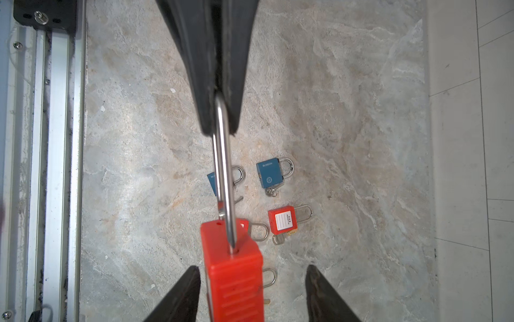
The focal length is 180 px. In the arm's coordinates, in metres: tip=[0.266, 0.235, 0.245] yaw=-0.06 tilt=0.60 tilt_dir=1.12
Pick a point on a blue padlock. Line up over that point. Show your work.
Blue padlock: pixel (272, 177)
Where the gripper would land: (245, 277)
Gap right in the picture ≈ 0.104 m
Gap up in the picture ≈ 0.062 m
Picture right, in the arm's axes = (cos(yaw), sin(yaw)) = (cos(-0.06), sin(-0.06)) = (0.998, -0.060)
Picture up, in the arm's axes = (-sin(yaw), cos(yaw)) = (0.060, 0.998)
Move = gap right × picture right + gap up × picture up = 0.104 × (0.998, -0.060) + 0.062 × (0.060, 0.998) = (0.108, 0.056) m
Goal = tip + move = (0.266, 0.235) + (0.108, 0.056) = (0.374, 0.291) m
Length of the move = √(0.108² + 0.056²) = 0.122 m
Lined up before moving (within 0.02 m)? 0.122 ≥ 0.02, so no
